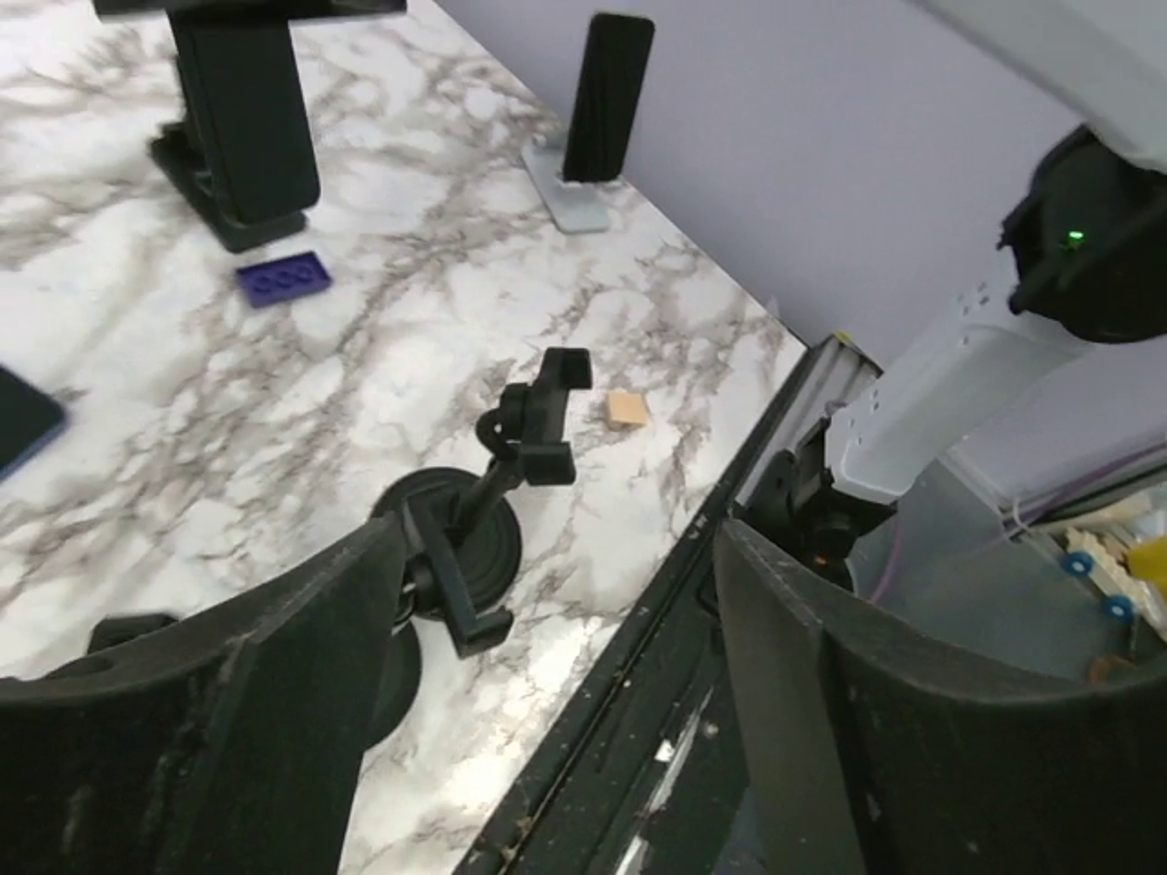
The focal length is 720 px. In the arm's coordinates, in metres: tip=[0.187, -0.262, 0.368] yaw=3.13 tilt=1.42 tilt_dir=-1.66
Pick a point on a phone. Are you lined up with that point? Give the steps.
Phone: pixel (33, 418)
Going straight down, the gripper lands at: (323, 746)
Offset right in the image ≈ -0.202 m
Offset up in the image ≈ 0.173 m
Image right, in the arm's axes = (cos(yaw), sin(yaw)) = (cos(3.13), sin(3.13)) = (-1.000, 0.012)
Image up, in the arm's axes = (-sin(yaw), cos(yaw)) = (-0.012, -1.000)
Move = offset right × image right + offset up × image up = -0.202 × (-1.000, 0.012) + 0.173 × (-0.012, -1.000) = (0.200, -0.175) m
Target = tip + move = (0.187, -0.262) + (0.200, -0.175) = (0.387, -0.437) m
Length of the move = √(0.200² + (-0.175)²) = 0.266 m
Lined up (within 0.02 m)? 0.266 ≥ 0.02, so no
